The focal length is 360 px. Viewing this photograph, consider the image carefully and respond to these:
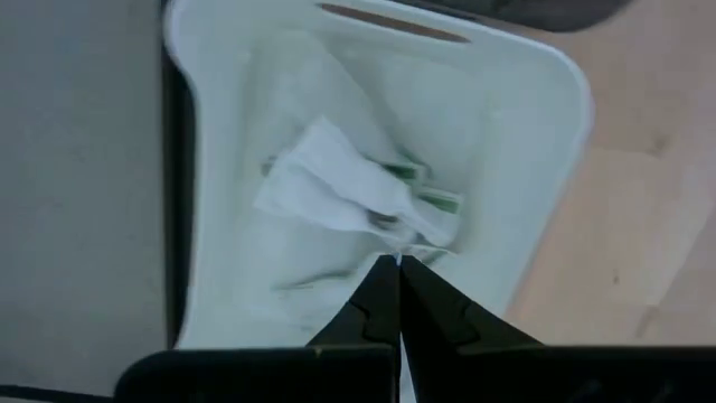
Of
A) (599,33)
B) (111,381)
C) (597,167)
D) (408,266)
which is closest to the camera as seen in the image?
(408,266)

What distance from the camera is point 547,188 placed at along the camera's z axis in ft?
0.684

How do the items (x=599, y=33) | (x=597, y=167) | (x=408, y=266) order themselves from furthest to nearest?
(x=597, y=167), (x=599, y=33), (x=408, y=266)

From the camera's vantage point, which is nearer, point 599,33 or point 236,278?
point 599,33

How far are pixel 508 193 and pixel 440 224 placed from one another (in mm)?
52

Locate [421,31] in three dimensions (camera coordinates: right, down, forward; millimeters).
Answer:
(29, -83, 173)

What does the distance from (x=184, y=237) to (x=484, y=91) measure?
190mm

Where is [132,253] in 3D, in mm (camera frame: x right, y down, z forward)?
(-140, 30, 220)

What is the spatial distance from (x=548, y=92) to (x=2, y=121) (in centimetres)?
28.6

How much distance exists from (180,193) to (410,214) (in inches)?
5.10

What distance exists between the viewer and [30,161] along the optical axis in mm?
197

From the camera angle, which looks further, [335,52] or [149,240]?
[149,240]

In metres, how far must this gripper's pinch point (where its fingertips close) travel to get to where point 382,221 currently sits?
0.082

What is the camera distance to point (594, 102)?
190 mm

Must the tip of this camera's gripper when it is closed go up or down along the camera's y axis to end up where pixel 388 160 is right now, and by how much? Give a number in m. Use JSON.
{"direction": "up", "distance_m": 0.042}

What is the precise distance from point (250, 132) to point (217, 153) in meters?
0.020

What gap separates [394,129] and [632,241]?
6.56 inches

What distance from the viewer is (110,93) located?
0.184 m

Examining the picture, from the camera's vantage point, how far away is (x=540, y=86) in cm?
18.6

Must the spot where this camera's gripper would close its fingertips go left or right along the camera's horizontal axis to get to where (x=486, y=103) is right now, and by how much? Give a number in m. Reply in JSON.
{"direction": "right", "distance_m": 0.055}

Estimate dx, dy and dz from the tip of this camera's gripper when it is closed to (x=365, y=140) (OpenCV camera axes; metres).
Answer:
(-0.008, -0.052, 0.079)

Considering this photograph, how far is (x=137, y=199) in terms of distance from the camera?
207 millimetres

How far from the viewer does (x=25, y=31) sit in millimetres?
173

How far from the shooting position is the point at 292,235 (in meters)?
0.216

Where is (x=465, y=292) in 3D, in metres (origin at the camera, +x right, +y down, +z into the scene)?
(0.068, 0.057, 0.236)

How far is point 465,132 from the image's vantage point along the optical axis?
0.195 m
